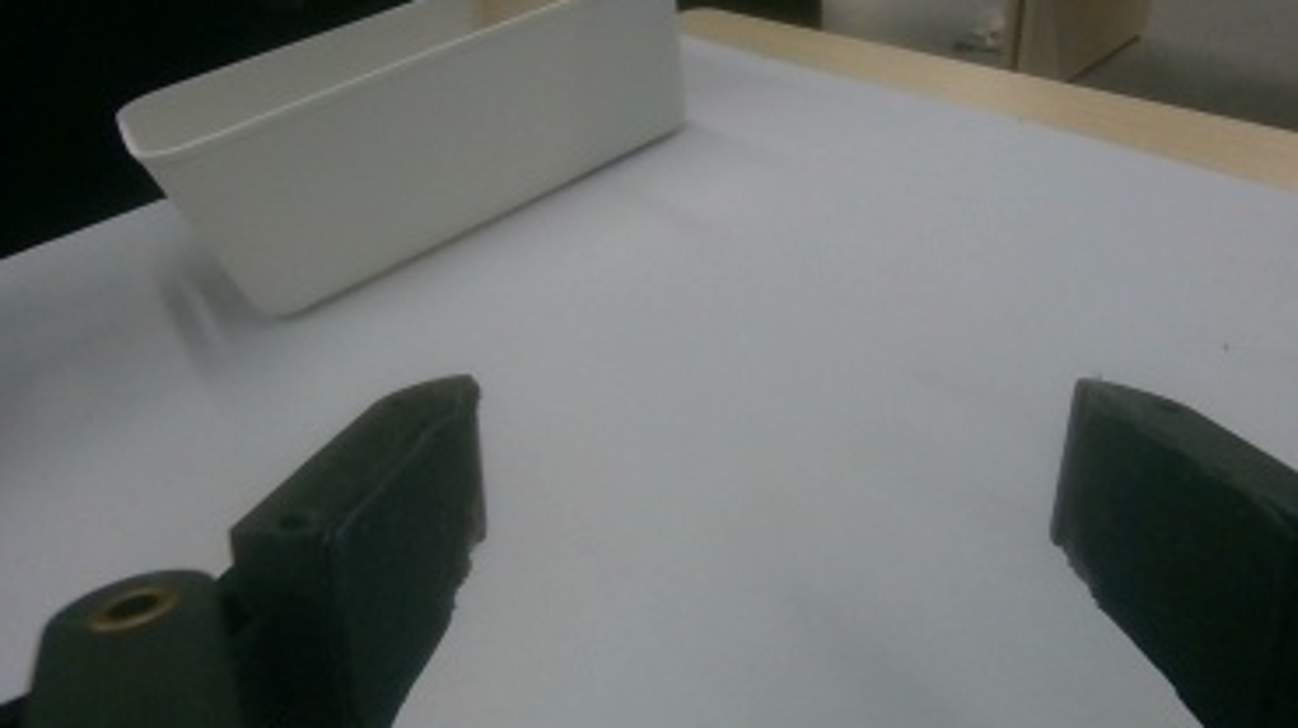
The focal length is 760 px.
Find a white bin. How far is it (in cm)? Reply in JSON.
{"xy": [341, 148], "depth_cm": 34.4}
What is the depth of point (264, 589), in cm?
6.4
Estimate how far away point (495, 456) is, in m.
0.283
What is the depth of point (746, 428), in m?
0.275
